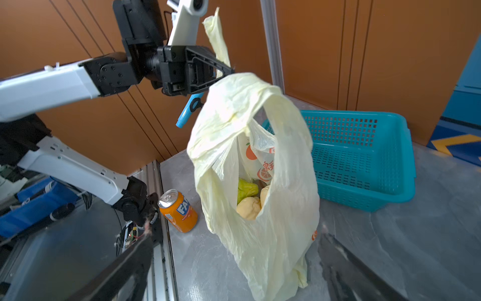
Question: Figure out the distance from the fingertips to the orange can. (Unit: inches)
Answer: 15 inches

